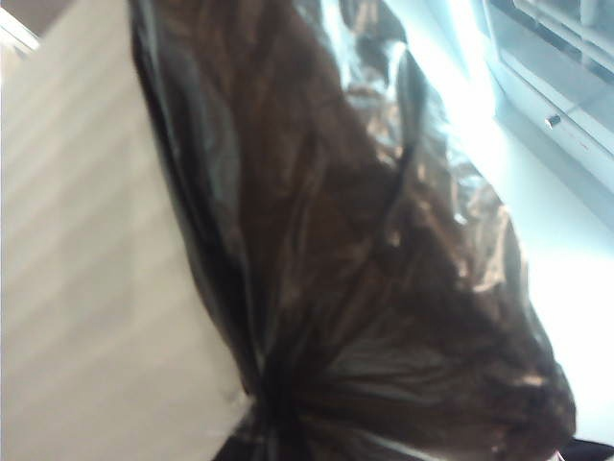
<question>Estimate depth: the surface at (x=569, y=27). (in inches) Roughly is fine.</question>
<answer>174 inches.</answer>
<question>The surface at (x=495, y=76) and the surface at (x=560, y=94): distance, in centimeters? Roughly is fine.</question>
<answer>126 centimeters.</answer>
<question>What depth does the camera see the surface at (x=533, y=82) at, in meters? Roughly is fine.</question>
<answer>4.94 meters.</answer>
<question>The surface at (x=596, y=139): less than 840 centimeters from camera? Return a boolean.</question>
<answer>True</answer>
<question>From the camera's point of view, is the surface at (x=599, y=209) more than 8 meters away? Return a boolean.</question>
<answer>False</answer>
